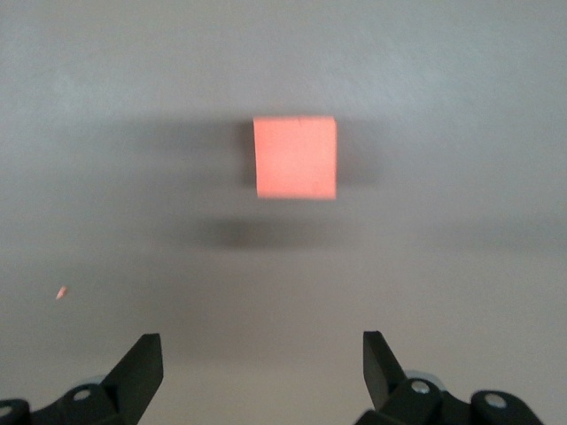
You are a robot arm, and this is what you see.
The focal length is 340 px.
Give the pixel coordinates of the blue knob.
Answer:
No blue knob in view, so I can't say.
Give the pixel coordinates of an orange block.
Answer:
(295, 158)
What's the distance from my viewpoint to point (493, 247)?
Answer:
0.334 m from the camera.
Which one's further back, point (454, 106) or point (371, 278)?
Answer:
Looks like point (371, 278).
